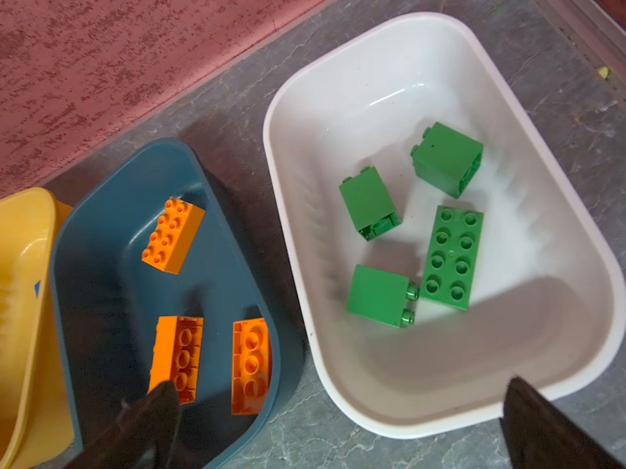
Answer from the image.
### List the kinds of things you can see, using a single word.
Bricks, containers

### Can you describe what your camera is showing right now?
I see a white container with green toy bricks, a dark blue-teal container with orange toy bricks, and part of a yellow container, all on a grey stone-like surface.

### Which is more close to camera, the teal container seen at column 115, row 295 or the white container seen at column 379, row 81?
the white container

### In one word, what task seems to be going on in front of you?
Sorting

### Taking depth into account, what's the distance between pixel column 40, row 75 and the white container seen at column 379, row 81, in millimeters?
367mm

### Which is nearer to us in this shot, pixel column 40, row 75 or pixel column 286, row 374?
pixel column 286, row 374

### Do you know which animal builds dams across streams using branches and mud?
The beaver

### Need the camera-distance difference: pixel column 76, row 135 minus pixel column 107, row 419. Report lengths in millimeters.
187mm

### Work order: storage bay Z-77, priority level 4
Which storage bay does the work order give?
Bay Z-77

